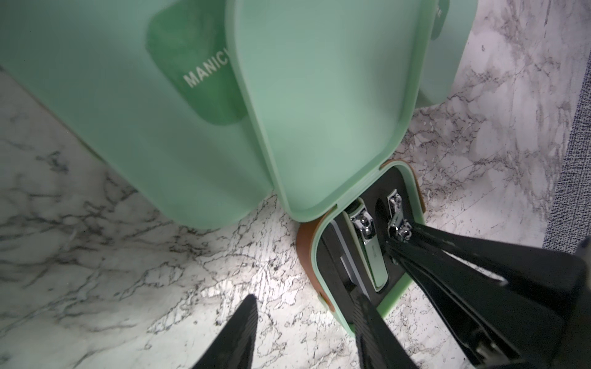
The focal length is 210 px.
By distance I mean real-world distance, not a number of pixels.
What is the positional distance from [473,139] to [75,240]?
337 mm

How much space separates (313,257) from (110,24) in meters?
0.12

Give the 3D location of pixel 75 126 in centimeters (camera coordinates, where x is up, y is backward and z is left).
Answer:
(1.7, -6.2, 6.7)

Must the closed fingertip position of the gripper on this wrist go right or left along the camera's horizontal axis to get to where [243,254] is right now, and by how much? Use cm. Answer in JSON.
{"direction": "left", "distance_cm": 3.3}

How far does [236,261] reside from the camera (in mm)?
119

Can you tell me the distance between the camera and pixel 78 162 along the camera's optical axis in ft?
0.27

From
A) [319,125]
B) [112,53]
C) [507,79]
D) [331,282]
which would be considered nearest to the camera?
[112,53]

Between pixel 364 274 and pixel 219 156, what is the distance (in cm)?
13.1

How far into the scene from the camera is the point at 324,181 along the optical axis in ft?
0.36

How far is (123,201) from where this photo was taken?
0.09 metres

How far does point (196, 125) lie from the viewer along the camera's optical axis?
7.7 centimetres

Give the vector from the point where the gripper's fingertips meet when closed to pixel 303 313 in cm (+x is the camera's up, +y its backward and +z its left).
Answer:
(-3.4, -5.3, -0.2)

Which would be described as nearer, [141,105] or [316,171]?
[141,105]

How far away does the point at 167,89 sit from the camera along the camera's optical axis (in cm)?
7.2

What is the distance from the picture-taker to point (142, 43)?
0.219 feet

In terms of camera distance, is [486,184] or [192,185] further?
[486,184]

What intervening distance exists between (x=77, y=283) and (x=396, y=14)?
0.17 m

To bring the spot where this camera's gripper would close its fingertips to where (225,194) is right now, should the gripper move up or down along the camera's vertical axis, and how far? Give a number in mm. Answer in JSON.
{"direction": "up", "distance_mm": 48}

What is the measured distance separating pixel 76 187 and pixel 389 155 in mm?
152

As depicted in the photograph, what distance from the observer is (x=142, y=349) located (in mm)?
102

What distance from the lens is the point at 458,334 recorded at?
11.6 centimetres

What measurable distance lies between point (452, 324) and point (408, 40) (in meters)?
0.15

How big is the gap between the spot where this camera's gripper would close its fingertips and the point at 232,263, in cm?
4.6

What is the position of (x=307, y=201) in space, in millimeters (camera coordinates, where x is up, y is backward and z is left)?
(-7, -108, -4)

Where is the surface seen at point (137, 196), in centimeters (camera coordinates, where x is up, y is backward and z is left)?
(-0.4, -9.3, 7.4)

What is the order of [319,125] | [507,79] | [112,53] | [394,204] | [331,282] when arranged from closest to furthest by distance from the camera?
[112,53] < [319,125] < [331,282] < [394,204] < [507,79]
